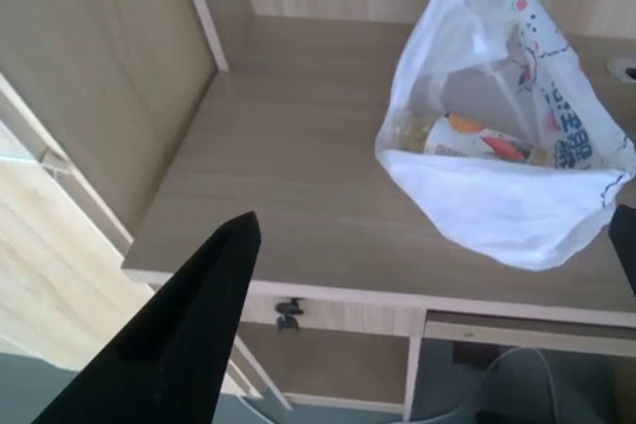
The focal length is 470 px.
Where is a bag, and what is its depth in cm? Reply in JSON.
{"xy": [488, 67], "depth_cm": 57.5}
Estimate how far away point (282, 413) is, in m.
1.054
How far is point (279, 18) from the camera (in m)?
0.708
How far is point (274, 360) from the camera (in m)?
0.885
